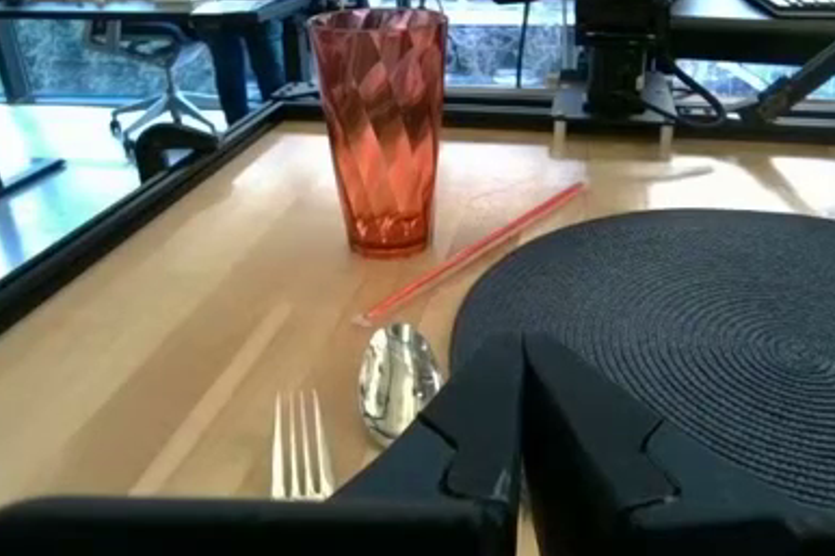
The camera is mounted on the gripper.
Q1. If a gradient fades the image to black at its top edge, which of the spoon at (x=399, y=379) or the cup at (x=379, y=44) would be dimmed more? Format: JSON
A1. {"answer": "the cup"}

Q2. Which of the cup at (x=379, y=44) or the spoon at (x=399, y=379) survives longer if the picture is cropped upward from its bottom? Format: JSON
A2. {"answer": "the cup"}

